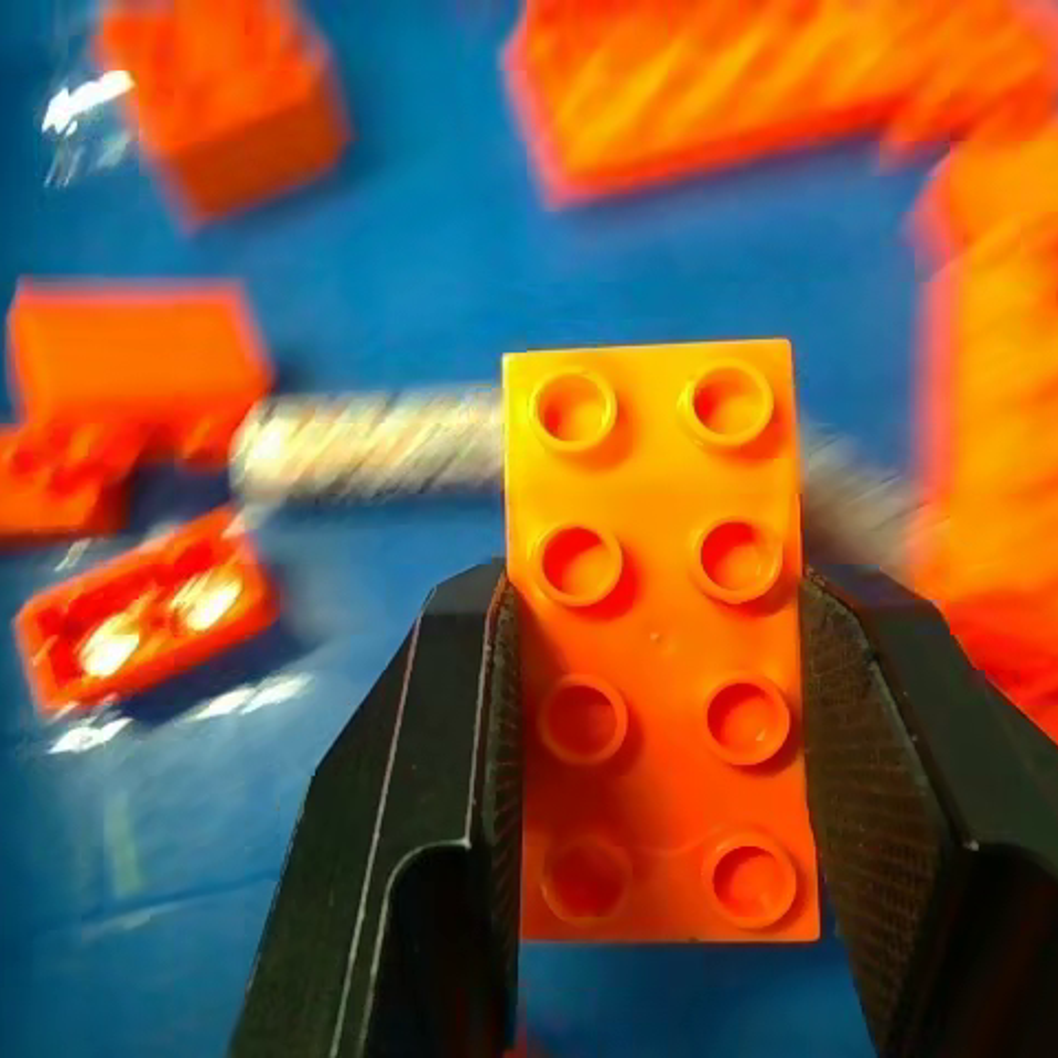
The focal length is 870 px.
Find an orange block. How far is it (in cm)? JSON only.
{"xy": [651, 457], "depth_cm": 9.3}
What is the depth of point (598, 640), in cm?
9.2
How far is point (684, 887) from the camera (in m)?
0.087
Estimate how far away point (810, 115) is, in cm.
15.0
